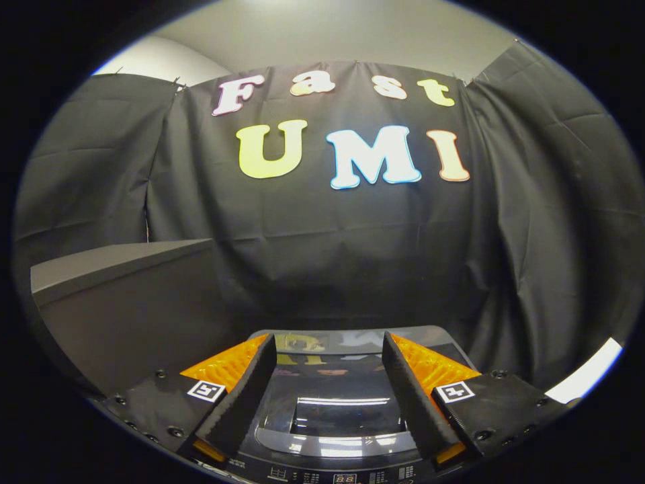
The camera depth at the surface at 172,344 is 20.1 centimetres.
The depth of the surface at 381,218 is 80.5 centimetres.
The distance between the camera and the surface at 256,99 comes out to 86.5 centimetres.
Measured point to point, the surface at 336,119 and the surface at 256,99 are 46.3 centimetres apart.
